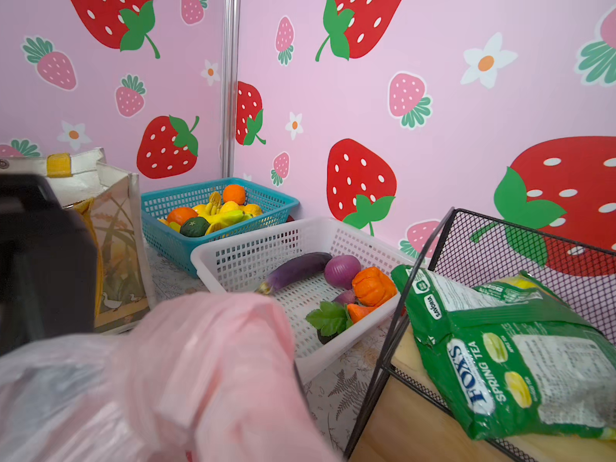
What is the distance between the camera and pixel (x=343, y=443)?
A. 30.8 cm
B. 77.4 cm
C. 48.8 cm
A

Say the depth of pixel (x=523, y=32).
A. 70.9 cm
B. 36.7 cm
B

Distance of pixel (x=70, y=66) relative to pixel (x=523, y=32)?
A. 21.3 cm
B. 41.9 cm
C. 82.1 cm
C

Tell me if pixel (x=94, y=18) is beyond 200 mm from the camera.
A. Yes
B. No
A

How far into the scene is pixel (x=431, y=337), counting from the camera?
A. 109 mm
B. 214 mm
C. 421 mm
B

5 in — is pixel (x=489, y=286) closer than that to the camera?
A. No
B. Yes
A

